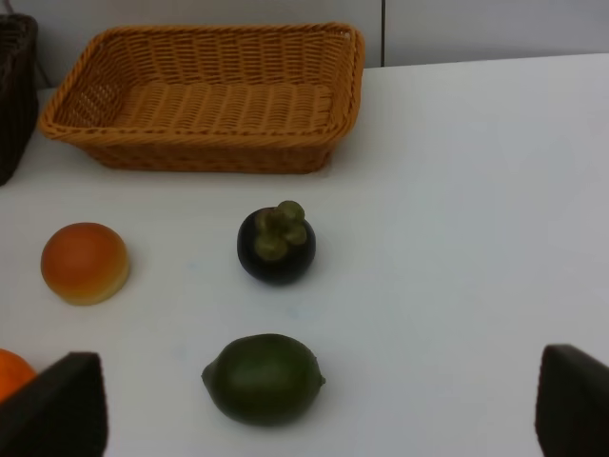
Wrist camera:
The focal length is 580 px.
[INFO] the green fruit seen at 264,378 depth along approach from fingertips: 199 millimetres
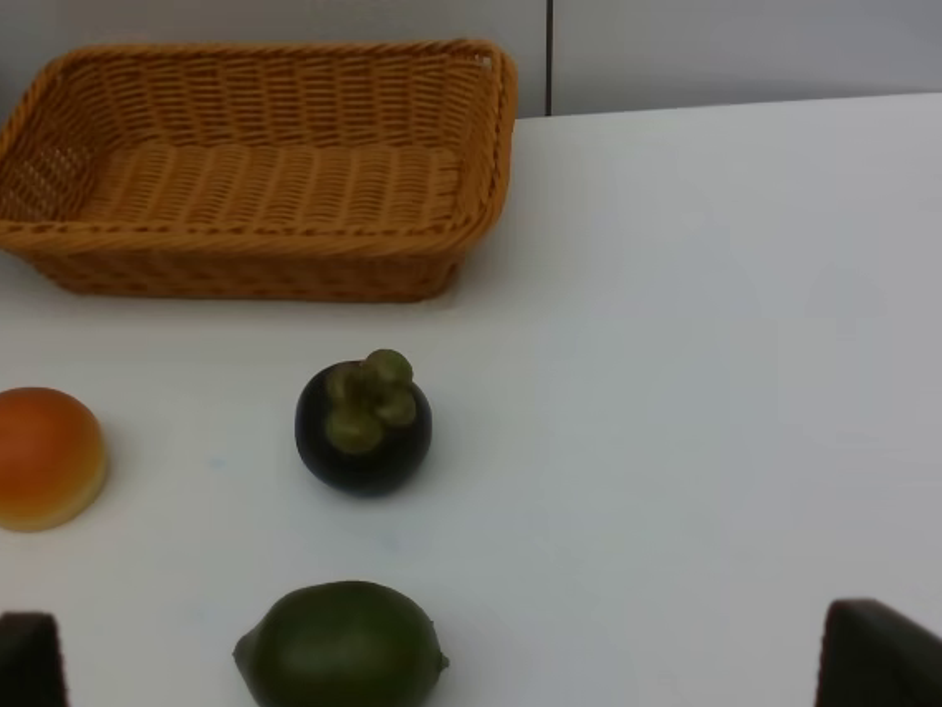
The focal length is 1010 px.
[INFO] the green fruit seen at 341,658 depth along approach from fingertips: 199 millimetres
